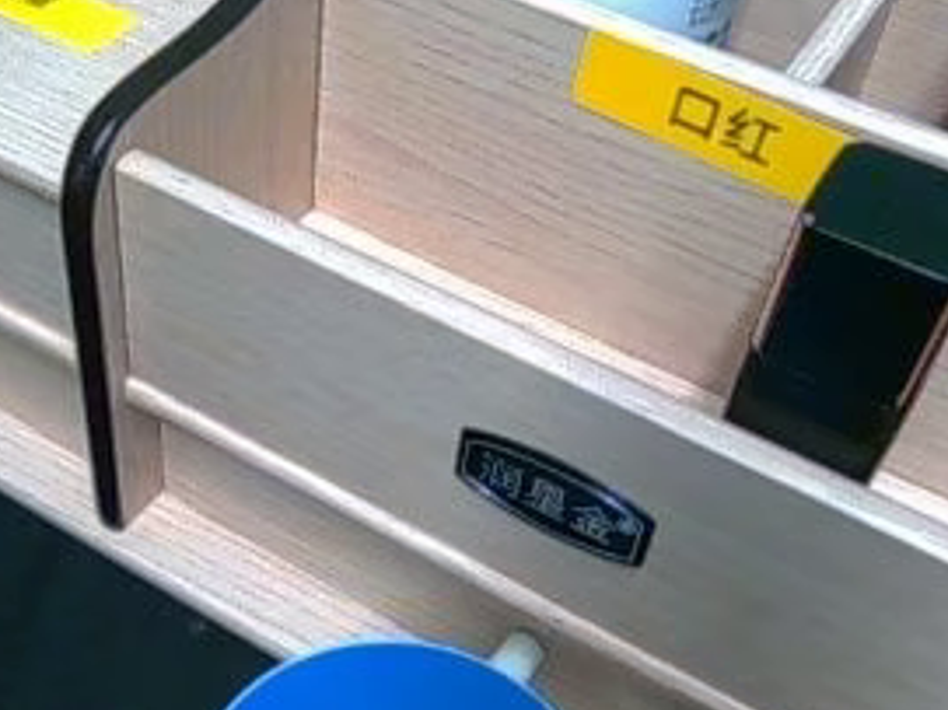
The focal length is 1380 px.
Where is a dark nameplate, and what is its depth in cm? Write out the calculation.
Pixel: (505, 473)
Edges: (461, 451), (645, 544)
Size in the image = sqrt((645 - 461)^2 + (544 - 451)^2) = 206 px
Real size: about 2.9 cm
Depth = focal length * real size / size in the image = 1380 * 2.9 / 206 = 19.4 cm
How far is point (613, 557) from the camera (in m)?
0.193
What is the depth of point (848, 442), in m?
0.171
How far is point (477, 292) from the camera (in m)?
0.254
